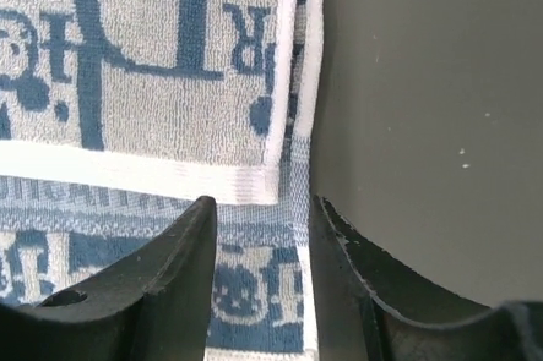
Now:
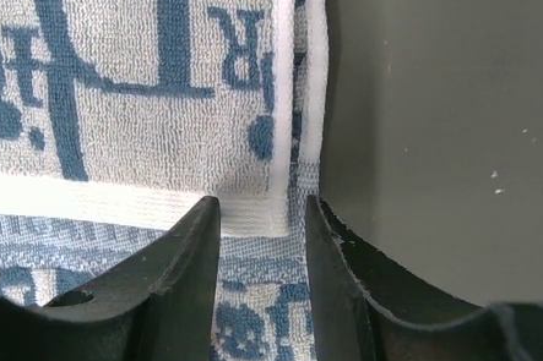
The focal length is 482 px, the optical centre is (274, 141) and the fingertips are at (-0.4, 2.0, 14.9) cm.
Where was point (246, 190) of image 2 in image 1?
[244, 162]
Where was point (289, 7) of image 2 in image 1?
[291, 6]
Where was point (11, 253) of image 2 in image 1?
[29, 217]
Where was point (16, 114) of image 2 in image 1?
[45, 88]
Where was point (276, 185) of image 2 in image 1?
[270, 158]
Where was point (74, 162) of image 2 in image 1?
[93, 132]
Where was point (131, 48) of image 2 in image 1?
[154, 34]
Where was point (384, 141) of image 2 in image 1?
[366, 122]
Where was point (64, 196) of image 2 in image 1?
[81, 163]
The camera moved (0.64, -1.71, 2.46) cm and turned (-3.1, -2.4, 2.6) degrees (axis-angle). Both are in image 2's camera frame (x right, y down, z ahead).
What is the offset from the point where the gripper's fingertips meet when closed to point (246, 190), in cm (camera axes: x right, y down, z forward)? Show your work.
Match in image 1: (244, 162)
Lens distortion: small
With the camera's turn undone = (244, 162) rotated by (3.1, 2.4, -2.6) degrees = (265, 137)
Shift in y = 137 − 190 = -53 px
Pixels from centre = 137 − 141 = -4 px
Depth = (focal length × move down − pixels from centre × move ahead) / shift = (482 × (-1.71) − (-4) × 2.46) / (-53) = (-824.22 − (-9.84)) / (-53) = -814.38 / (-53) = 15.4 cm
Right of the camera = (x − centre x) × depth / focal length = (246 − 274) × 15.4 / 482 = -0.9 cm
Down from the camera = (y − centre y) × depth / focal length = (190 − 141) × 15.4 / 482 = 1.6 cm
Offset = (right, down, depth) − fingertips = (-0.9, 1.6, 15.4) − (-0.4, 2.0, 14.9) = (-0.5, -0.4, 0.5) cm
Between the fingers? maybe
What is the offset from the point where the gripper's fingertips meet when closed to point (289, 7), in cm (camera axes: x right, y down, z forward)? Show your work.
Match in image 1: (291, 6)
Lens distortion: small
With the camera's turn undone = (291, 6) rotated by (3.1, 2.4, -2.6) degrees = (305, -24)
Shift in y = -24 − 7 = -31 px
Pixels from centre = -24 − 141 = -165 px
Depth = (focal length × move down − pixels from centre × move ahead) / shift = (482 × (-1.71) − (-165) × 2.46) / (-31) = (-824.22 − (-405.9)) / (-31) = -418.32 / (-31) = 13.5 cm
Right of the camera = (x − centre x) × depth / focal length = (289 − 274) × 13.5 / 482 = 0.4 cm
Down from the camera = (y − centre y) × depth / focal length = (7 − 141) × 13.5 / 482 = -3.8 cm
Offset = (right, down, depth) − fingertips = (0.4, -3.8, 13.5) − (-0.4, 2.0, 14.9) = (0.8, -5.8, -1.4) cm
Between the fingers? no
